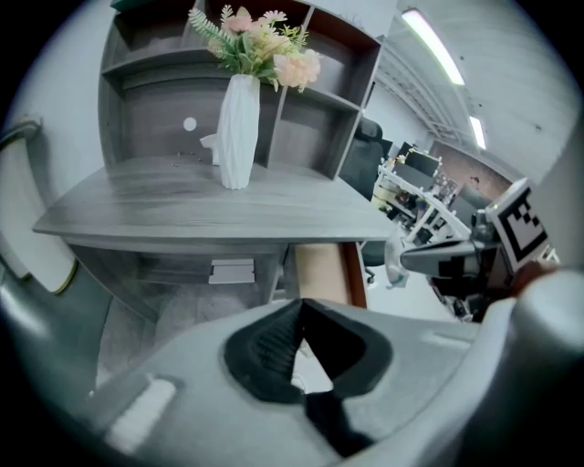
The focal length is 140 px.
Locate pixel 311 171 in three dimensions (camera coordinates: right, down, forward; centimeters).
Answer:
(6.0, -23.9, 51.9)

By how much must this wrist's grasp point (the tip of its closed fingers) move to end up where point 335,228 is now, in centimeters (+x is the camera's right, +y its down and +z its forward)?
(6.1, -6.0, 12.9)

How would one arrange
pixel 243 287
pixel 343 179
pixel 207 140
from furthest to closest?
pixel 343 179, pixel 243 287, pixel 207 140

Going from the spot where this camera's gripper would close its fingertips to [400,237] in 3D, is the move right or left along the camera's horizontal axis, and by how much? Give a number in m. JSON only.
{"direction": "right", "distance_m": 0.153}

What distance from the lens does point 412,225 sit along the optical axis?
80.76 inches

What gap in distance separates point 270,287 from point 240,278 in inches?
8.76

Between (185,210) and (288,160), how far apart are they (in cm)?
45.1

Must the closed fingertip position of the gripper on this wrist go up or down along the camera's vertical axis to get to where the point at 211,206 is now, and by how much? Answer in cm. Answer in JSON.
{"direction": "up", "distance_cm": 9.5}

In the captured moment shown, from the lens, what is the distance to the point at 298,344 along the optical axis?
9.8 cm

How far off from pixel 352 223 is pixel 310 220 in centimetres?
9.4

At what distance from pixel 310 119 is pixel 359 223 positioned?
0.445 metres

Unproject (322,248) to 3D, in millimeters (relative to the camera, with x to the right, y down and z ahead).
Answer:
(71, 45, 368)

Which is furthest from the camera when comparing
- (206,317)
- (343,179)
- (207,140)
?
(343,179)

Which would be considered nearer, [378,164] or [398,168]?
[378,164]

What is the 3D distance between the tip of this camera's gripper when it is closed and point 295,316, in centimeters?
2.1

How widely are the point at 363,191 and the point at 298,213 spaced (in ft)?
2.969

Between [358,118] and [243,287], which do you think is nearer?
[358,118]

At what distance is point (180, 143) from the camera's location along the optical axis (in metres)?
0.363

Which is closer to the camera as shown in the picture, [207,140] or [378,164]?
[207,140]

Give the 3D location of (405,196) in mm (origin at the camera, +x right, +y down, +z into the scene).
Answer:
(2495, -814, 2625)

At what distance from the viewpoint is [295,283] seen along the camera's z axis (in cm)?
26.3

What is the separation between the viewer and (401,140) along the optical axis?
110.40 inches

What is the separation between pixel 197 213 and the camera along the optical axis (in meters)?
0.181

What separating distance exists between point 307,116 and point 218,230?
52.4 centimetres

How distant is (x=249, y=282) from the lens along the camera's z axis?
55.8 centimetres

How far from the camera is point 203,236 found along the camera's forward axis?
154mm

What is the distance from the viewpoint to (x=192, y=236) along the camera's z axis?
149 mm
